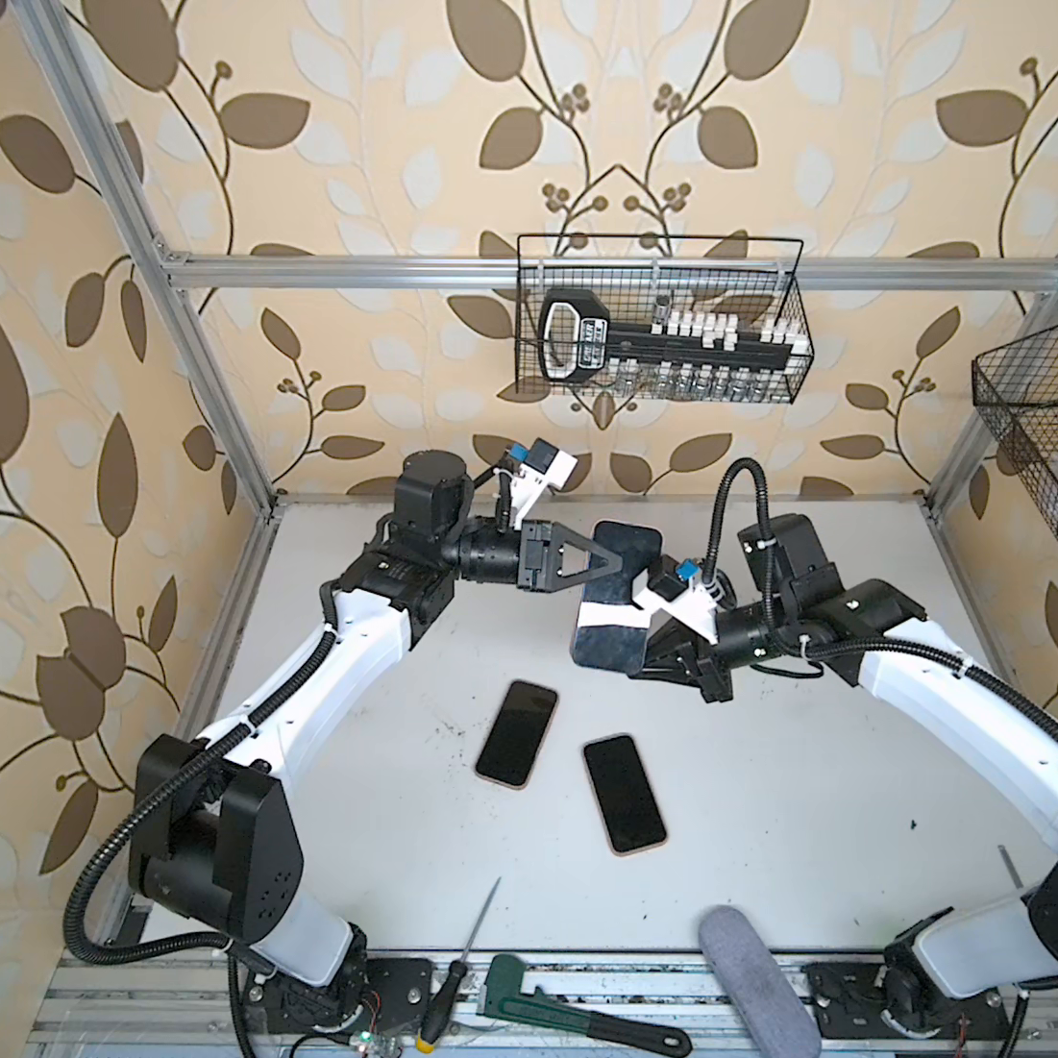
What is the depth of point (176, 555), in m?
1.01
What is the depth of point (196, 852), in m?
0.46
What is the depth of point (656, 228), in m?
0.91
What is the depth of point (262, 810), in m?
0.43
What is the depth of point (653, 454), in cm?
118.7
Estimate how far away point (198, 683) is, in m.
1.06
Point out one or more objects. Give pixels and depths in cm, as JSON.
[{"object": "grey oblong pouch", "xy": [726, 935], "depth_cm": 76.5}, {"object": "black socket set rail", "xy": [579, 340], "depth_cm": 85.2}]
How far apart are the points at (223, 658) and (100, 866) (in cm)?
71.8
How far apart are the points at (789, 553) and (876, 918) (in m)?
0.48
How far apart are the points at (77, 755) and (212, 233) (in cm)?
66.3
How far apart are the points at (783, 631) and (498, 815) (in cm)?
46.1
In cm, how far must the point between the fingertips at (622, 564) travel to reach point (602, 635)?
7.2
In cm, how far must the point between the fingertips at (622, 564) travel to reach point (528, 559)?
10.1
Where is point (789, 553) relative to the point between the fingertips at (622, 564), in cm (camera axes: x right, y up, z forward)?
14.0, 0.9, -6.8
